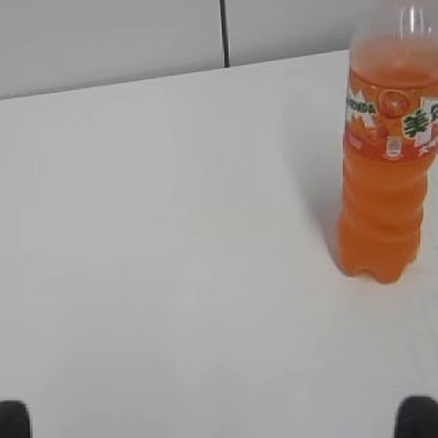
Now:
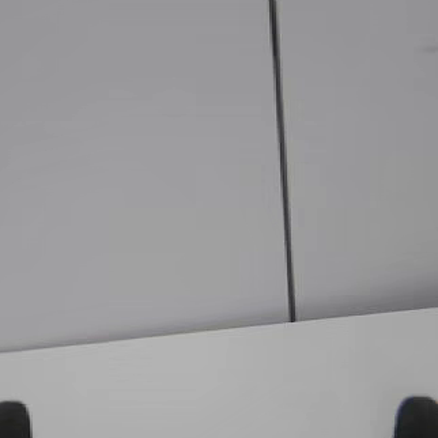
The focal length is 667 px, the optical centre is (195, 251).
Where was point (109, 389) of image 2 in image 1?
[79, 123]
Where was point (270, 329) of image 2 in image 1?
[207, 74]
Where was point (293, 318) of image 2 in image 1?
[227, 64]
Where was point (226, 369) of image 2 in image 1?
[172, 104]
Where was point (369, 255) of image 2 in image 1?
[289, 4]
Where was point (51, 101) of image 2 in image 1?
out of view
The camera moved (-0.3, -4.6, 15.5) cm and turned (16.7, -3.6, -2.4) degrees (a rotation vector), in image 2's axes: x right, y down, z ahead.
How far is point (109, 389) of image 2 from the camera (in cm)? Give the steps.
Match in image 1: (79, 123)
Lens distortion: small
With the camera's turn undone = (79, 123) rotated by (-16.7, 3.6, 2.4) degrees = (125, 316)
Shift in y = 316 - 389 = -73 px
Pixels from centre = 316 - 251 = 65 px
Depth = (focal length · move down - pixels from centre · move ahead) / shift = (667 · (-4.6) - 65 · 15.5) / (-73) = (-3068.2 - 1007.5) / (-73) = -4075.7 / (-73) = 55.8 cm
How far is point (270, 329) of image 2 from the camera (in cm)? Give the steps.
Match in image 1: (207, 74)
Lens distortion: small
With the camera's turn undone = (207, 74) rotated by (-16.7, 3.6, 2.4) degrees = (251, 274)
Shift in y = 274 - 329 = -55 px
Pixels from centre = 274 - 251 = 23 px
Depth = (focal length · move down - pixels from centre · move ahead) / shift = (667 · (-4.6) - 23 · 15.5) / (-55) = (-3068.2 - 356.5) / (-55) = -3424.7 / (-55) = 62.3 cm
